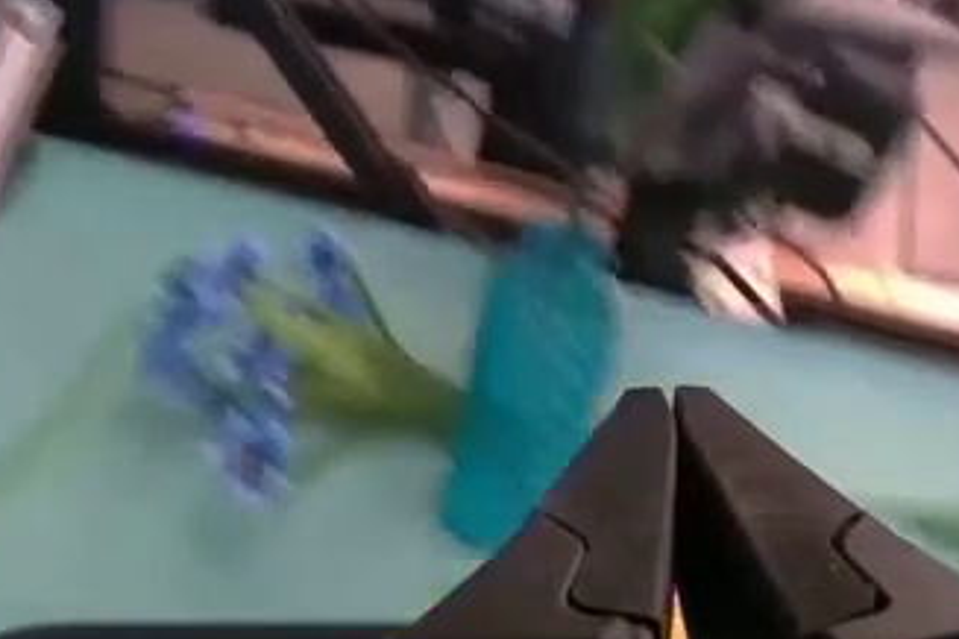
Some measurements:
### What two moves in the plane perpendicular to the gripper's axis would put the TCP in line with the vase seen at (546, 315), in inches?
left: 1.0 inches, down: 3.2 inches

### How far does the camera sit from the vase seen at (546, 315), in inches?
13.6 inches

